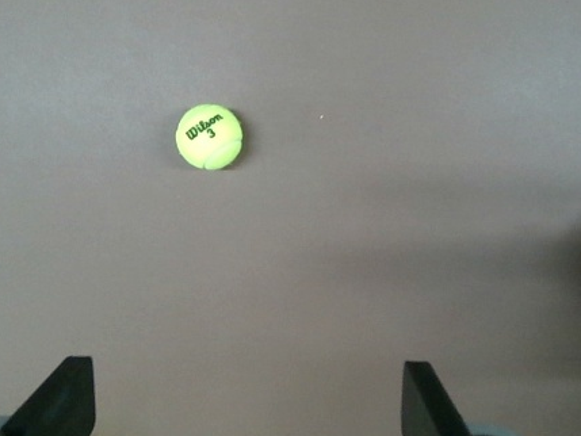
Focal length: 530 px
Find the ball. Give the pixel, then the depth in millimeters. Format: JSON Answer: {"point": [209, 136], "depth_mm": 519}
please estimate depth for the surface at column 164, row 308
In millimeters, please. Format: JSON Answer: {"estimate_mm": 610}
